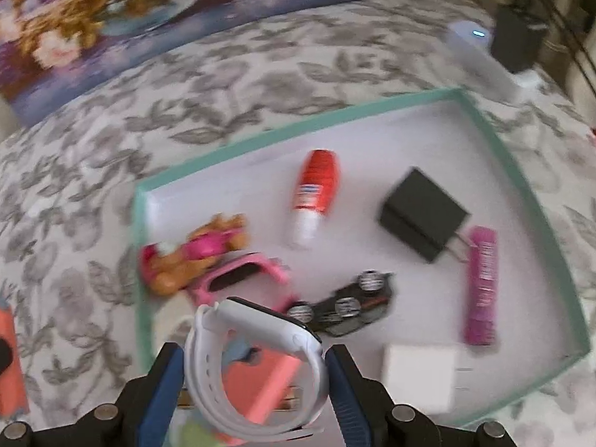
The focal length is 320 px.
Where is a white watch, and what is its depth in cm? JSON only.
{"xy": [258, 325], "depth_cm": 11.2}
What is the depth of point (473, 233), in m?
0.182
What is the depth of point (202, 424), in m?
0.165
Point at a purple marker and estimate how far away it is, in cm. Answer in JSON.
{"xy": [483, 272], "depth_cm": 17.1}
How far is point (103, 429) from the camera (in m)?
0.069
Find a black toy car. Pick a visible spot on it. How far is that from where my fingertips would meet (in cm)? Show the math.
Where the fingertips would meet: pixel (253, 353), depth ~ 12.9 cm
Black toy car: pixel (360, 303), depth ~ 17.1 cm
Forward = object depth - fingertip depth = 17.1 - 12.9 = 4.2 cm
Right of the fingertips ~ 6.0 cm
Down from the fingertips ~ -1.5 cm
Straight-line distance = sqrt(forward**2 + right**2 + down**2) = sqrt(4.2**2 + 6.0**2 + (-1.5)**2) = 7.5 cm
